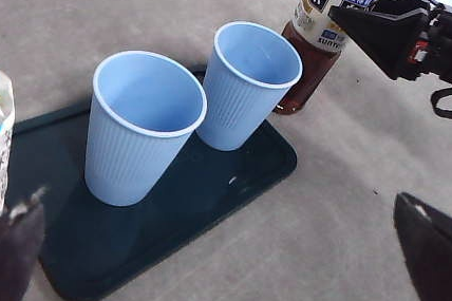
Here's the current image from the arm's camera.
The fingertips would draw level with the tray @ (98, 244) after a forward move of 7.8 in.
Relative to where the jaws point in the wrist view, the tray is 6.5 in down.
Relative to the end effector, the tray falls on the left.
